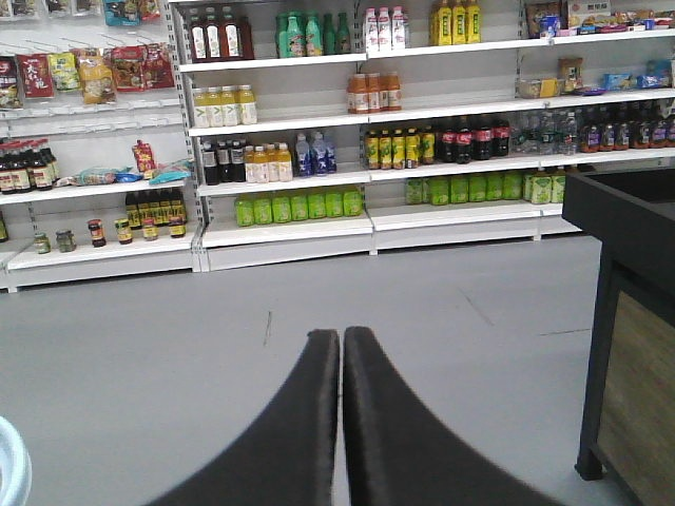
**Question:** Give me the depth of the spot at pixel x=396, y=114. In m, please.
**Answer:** Approximately 2.62 m.

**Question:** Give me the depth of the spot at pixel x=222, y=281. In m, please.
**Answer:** Approximately 2.59 m.

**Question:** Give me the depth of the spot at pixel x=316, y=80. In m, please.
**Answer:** Approximately 2.81 m.

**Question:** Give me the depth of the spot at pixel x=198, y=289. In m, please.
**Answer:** Approximately 2.51 m.

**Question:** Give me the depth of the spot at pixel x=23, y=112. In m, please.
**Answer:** Approximately 2.69 m.

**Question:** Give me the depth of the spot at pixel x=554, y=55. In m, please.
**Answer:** Approximately 2.90 m.

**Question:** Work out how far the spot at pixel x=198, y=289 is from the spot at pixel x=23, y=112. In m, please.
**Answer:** Just about 1.30 m.

